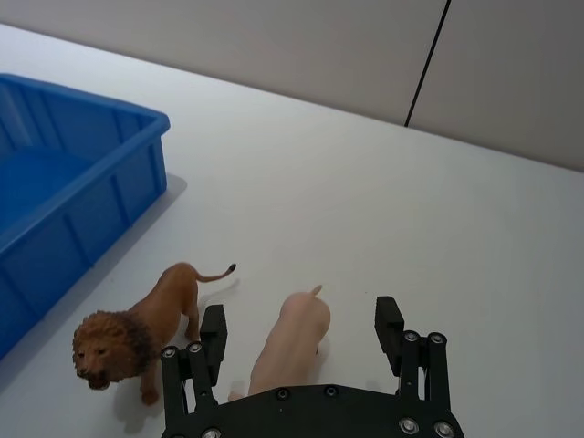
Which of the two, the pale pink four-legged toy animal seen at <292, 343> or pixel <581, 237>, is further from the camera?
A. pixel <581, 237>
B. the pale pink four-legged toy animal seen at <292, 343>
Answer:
A
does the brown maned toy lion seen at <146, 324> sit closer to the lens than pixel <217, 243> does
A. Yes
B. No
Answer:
A
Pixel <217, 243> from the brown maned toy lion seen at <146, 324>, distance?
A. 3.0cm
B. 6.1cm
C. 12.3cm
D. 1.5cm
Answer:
C
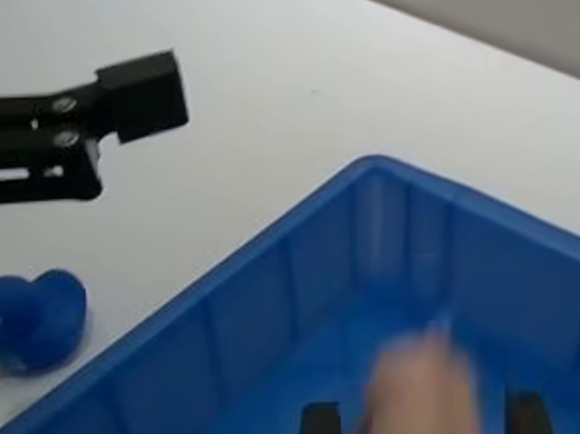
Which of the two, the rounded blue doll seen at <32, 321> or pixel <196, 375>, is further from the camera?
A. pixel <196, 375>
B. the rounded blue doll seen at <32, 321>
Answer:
B
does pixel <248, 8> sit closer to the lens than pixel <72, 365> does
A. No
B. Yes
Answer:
A
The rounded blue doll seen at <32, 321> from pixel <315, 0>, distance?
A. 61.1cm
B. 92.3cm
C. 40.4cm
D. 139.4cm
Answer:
C
